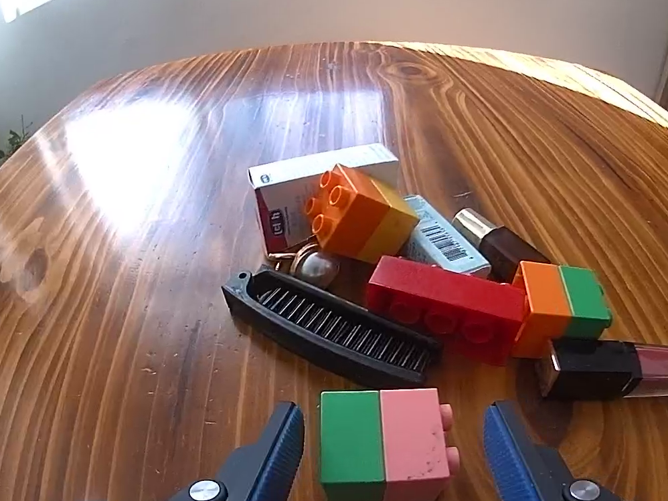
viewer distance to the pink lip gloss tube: 15.3 cm
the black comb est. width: 3.0 cm
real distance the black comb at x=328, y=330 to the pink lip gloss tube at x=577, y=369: 10.4 cm
